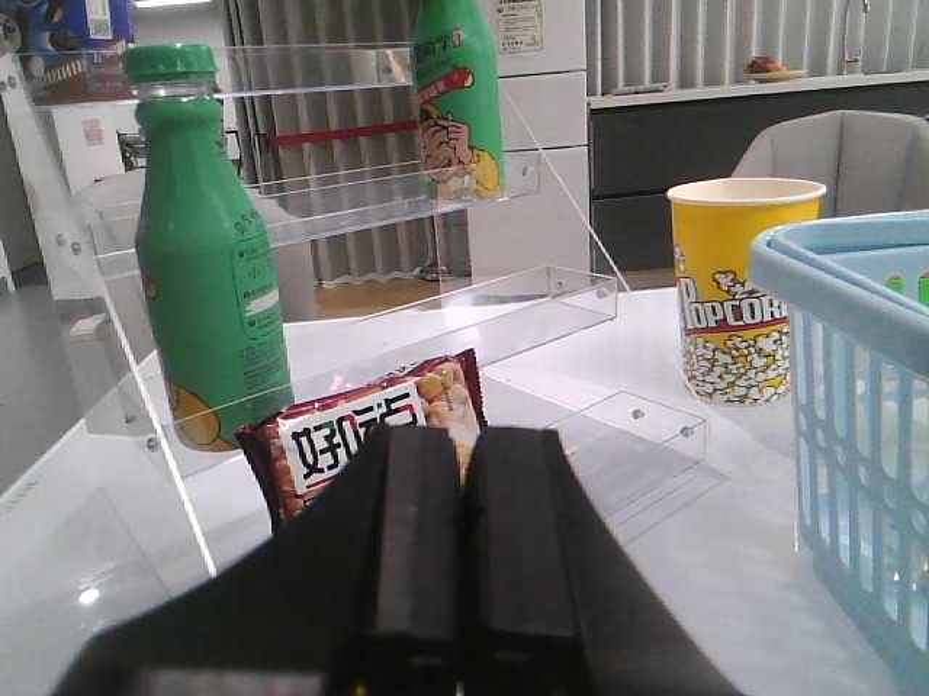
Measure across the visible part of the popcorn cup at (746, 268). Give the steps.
Real size ≈ 19.6 cm
Edge pixels: (746, 179), (746, 403)
Size in the image = 403 − 179 = 224 px
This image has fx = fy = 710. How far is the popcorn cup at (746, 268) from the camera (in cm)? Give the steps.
Depth = focal length × real size ÷ size in the image = 710 × 19.6 ÷ 224 = 62.1 cm
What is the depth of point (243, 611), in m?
0.067
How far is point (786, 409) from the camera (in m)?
0.593
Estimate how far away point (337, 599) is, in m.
0.071
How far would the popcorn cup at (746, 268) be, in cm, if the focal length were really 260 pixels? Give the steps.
Depth = focal length × real size ÷ size in the image = 260 × 19.6 ÷ 224 = 22.8 cm
